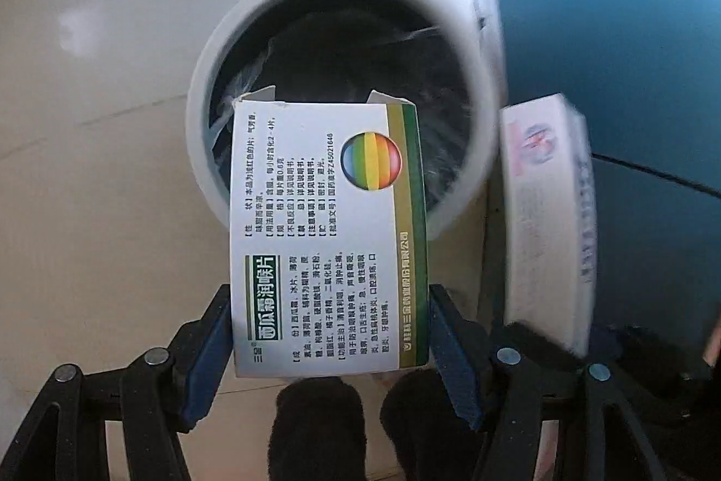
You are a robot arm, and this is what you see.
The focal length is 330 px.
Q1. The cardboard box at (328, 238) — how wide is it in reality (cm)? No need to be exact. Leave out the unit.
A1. 7

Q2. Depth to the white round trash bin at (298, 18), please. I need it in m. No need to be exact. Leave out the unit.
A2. 0.26

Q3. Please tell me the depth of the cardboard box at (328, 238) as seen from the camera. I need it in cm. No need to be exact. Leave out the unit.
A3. 11

